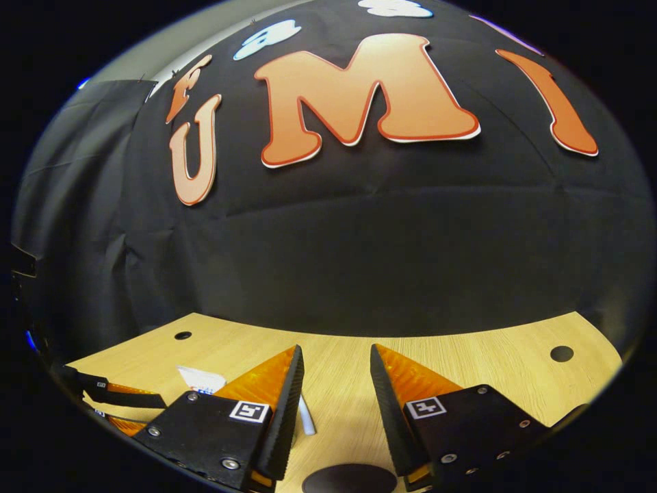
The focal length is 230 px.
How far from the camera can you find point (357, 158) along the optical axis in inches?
11.84

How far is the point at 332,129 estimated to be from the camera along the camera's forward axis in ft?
0.980

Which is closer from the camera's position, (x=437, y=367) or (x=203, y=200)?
(x=437, y=367)

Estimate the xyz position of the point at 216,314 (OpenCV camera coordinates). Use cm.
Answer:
(-29.0, 19.8, 49.0)

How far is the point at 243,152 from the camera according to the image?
1.219 feet

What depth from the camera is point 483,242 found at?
10.50 inches

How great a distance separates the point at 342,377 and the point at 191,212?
1.674 ft

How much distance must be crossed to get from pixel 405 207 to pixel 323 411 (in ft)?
1.095

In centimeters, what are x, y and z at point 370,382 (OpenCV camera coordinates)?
(5.9, 21.6, 25.0)

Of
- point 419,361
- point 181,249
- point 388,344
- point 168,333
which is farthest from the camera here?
point 181,249

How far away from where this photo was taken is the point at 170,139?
1.497 ft

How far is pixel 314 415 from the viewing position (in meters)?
0.193

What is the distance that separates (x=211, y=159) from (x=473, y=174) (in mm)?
498

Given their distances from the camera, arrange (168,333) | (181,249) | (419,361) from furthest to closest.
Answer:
1. (181,249)
2. (168,333)
3. (419,361)

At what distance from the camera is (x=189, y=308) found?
527 millimetres

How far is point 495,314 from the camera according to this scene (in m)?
0.284

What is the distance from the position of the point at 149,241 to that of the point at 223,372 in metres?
0.518

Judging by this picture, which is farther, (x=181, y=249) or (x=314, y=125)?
(x=181, y=249)

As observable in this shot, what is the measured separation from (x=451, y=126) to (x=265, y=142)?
31.4 centimetres

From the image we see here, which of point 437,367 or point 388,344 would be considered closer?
point 437,367

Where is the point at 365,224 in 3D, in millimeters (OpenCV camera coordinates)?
(55, -37, 327)

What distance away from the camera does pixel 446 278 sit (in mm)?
303

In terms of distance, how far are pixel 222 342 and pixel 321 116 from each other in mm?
520
